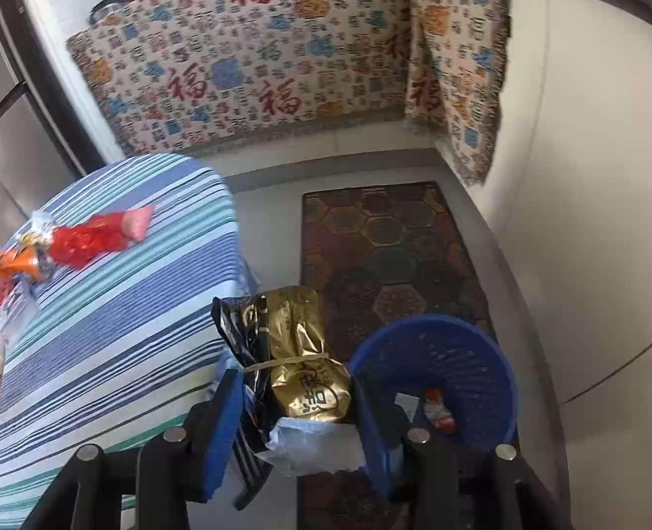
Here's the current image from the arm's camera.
Q1. I'm trying to tell which is farther from the camera, the point at (x=130, y=364) or the point at (x=536, y=413).
[a] the point at (x=130, y=364)
[b] the point at (x=536, y=413)
A1. b

Q2. Which sits closer to the camera, the point at (x=121, y=142) or the point at (x=90, y=339), in this frame?
[a] the point at (x=121, y=142)
[b] the point at (x=90, y=339)
A2. b

Q3. What's the distance from my viewpoint to the point at (x=263, y=108)?
[a] 2.329 m
[b] 0.453 m
[c] 0.781 m
[d] 1.349 m
A3. c

Q4. Depth reading at the point at (x=318, y=233)?
[a] 2.212 m
[b] 0.558 m
[c] 0.883 m
[d] 1.397 m
A4. c

